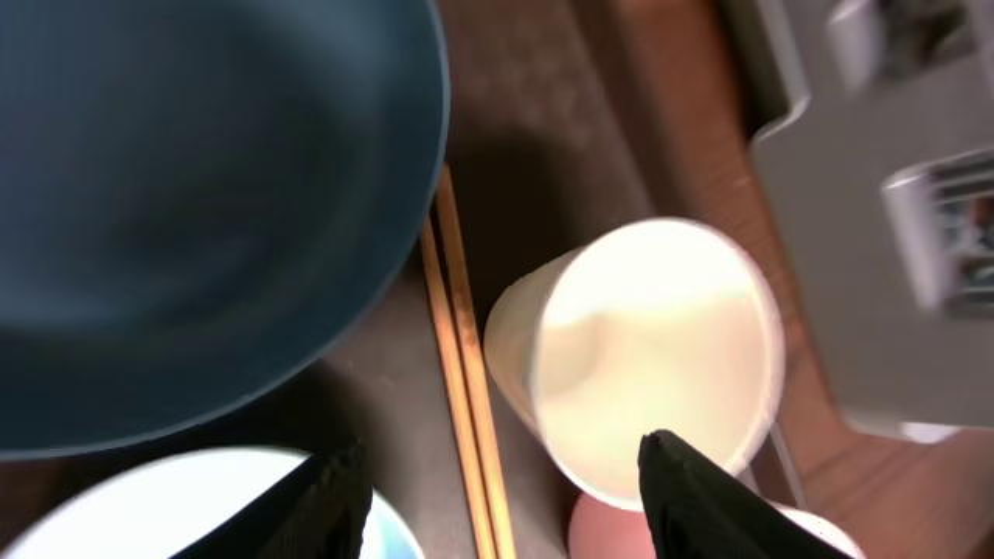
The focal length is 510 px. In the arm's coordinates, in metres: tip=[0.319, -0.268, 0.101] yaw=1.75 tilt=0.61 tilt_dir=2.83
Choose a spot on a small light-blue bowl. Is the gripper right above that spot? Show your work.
Small light-blue bowl: at (171, 513)
Where the gripper would land: (412, 385)
Error right in the picture: about -0.076 m
Error up in the picture: about -0.036 m
Picture right, in the arm's axes = (cos(yaw), sin(yaw)) = (cos(1.75), sin(1.75)) = (-0.178, 0.984)
Picture up, in the arm's axes = (-sin(yaw), cos(yaw)) = (-0.984, -0.178)
Move = error right * picture right + error up * picture up = -0.076 * (-0.178, 0.984) + (-0.036) * (-0.984, -0.178) = (0.049, -0.068) m
New position = tip + move = (0.319, -0.268) + (0.049, -0.068) = (0.368, -0.336) m
Length of the move = sqrt(0.049^2 + (-0.068)^2) = 0.084 m
Lined up (within 0.02 m)? 0.084 >= 0.02, so no
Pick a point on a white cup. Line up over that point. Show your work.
White cup: at (653, 350)
Where the gripper would land: (412, 385)
Error right in the picture: about 0.079 m
Error up in the picture: about 0.015 m
Picture right, in the arm's axes = (cos(yaw), sin(yaw)) = (cos(1.75), sin(1.75)) = (-0.178, 0.984)
Picture up, in the arm's axes = (-sin(yaw), cos(yaw)) = (-0.984, -0.178)
Move = error right * picture right + error up * picture up = 0.079 * (-0.178, 0.984) + 0.015 * (-0.984, -0.178) = (-0.029, 0.075) m
New position = tip + move = (0.319, -0.268) + (-0.029, 0.075) = (0.290, -0.193) m
Length of the move = sqrt((-0.029)^2 + 0.075^2) = 0.080 m
Lined up already (within 0.02 m)? 0.080 >= 0.02, so no
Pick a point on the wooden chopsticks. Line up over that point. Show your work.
Wooden chopsticks: at (466, 357)
Where the gripper would land: (412, 385)
Error right in the picture: about 0.021 m
Error up in the picture: about 0.010 m
Picture right, in the arm's axes = (cos(yaw), sin(yaw)) = (cos(1.75), sin(1.75)) = (-0.178, 0.984)
Picture up, in the arm's axes = (-sin(yaw), cos(yaw)) = (-0.984, -0.178)
Move = error right * picture right + error up * picture up = 0.021 * (-0.178, 0.984) + 0.010 * (-0.984, -0.178) = (-0.014, 0.019) m
New position = tip + move = (0.319, -0.268) + (-0.014, 0.019) = (0.305, -0.249) m
Length of the move = sqrt((-0.014)^2 + 0.019^2) = 0.024 m
Lined up already (within 0.02 m)? 0.024 >= 0.02, so no
